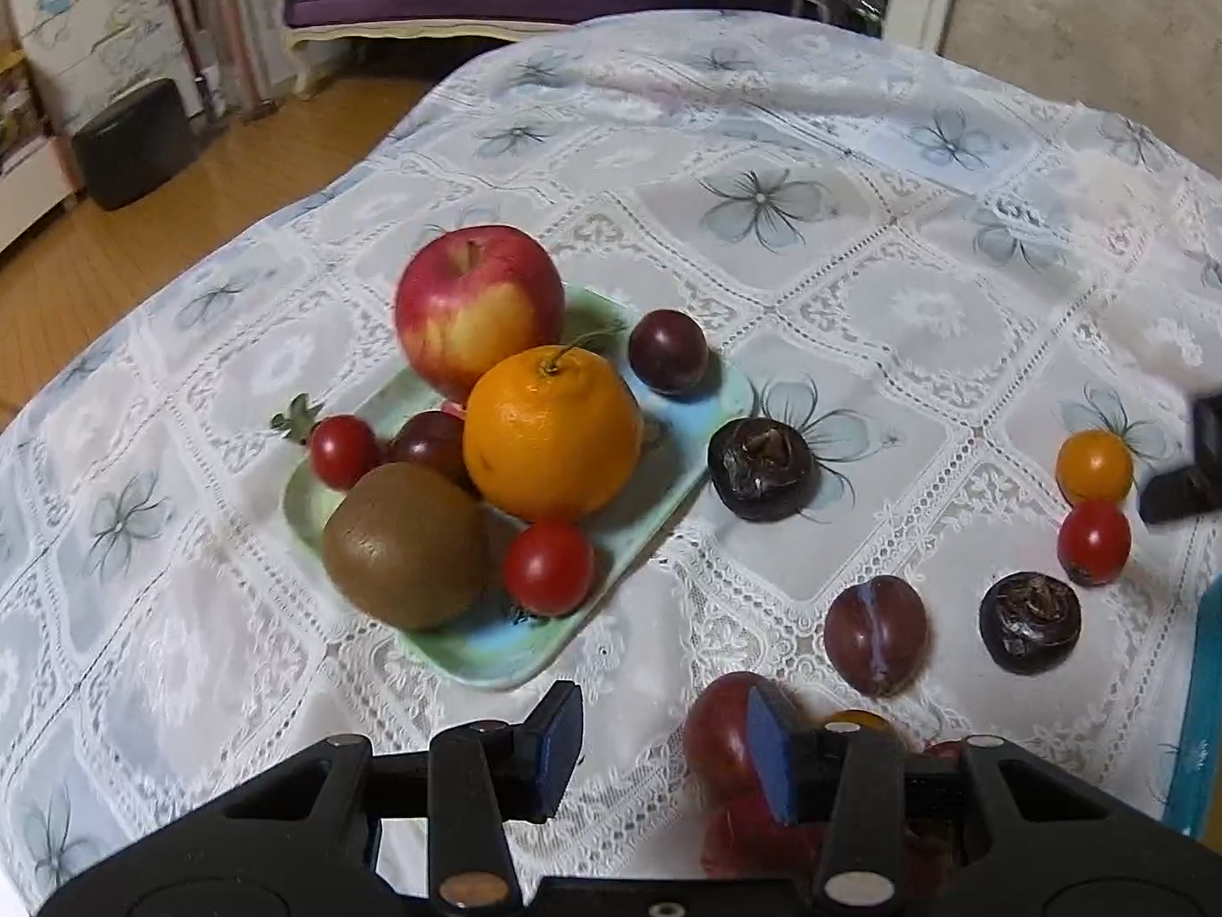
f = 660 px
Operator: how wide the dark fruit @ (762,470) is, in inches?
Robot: 1.7 in
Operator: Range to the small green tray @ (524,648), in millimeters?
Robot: 234 mm
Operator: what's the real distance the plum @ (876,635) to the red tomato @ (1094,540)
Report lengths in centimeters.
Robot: 11.3 cm
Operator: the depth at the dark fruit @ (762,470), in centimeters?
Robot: 25.5 cm
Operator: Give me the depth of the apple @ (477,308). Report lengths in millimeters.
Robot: 238 mm
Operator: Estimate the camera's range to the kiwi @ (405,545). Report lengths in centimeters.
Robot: 21.0 cm
